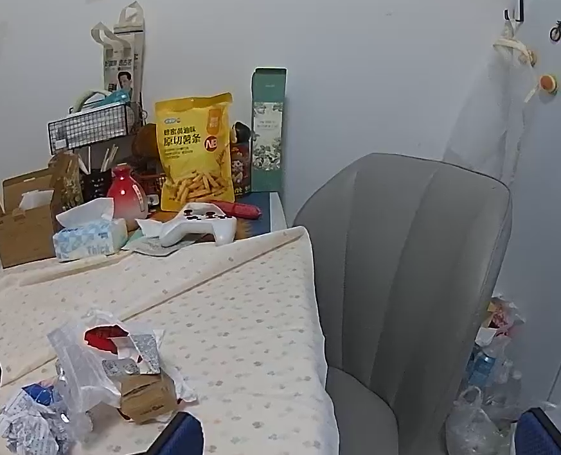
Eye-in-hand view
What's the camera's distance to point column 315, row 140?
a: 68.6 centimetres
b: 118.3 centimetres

b: 118.3 centimetres

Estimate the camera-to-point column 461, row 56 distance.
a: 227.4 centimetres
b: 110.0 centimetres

b: 110.0 centimetres

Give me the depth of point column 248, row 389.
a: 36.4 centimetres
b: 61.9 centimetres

a: 36.4 centimetres

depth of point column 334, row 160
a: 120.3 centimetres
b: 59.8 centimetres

a: 120.3 centimetres

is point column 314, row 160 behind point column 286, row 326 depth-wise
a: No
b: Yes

b: Yes

